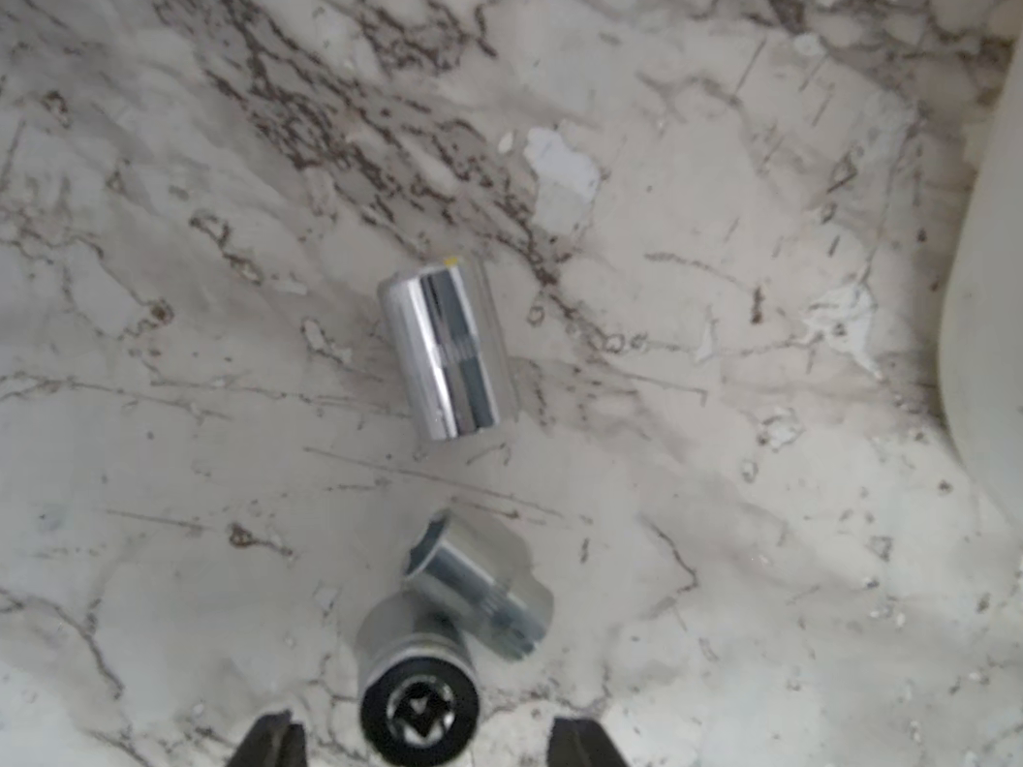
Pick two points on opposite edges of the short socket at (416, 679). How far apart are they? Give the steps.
True size ~ 1.8 cm
Edges: (360, 683), (473, 677)
Size in pixels = sqrt((473 - 360)**2 + (683 - 677)**2) = 113 px
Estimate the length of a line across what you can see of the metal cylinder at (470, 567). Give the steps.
True size ~ 2.6 cm
Edges: (424, 534), (550, 625)
Size in pixels = sqrt((550 - 424)**2 + (625 - 534)**2) = 155 px
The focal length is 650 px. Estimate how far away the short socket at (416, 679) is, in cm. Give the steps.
Distance from the camera = focal length * true size / size in pixels = 650 * 1.8 / 113 = 10.4 cm
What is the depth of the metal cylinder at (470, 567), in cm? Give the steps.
Distance from the camera = focal length * true size / size in pixels = 650 * 2.6 / 155 = 10.9 cm
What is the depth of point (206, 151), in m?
0.109
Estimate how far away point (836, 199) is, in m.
0.120
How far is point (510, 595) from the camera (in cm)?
10.9
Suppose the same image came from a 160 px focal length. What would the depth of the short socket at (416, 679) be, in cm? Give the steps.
Distance from the camera = focal length * true size / size in pixels = 160 * 1.8 / 113 = 2.5 cm
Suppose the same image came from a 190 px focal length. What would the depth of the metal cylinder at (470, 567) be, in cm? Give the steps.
Distance from the camera = focal length * true size / size in pixels = 190 * 2.6 / 155 = 3.2 cm
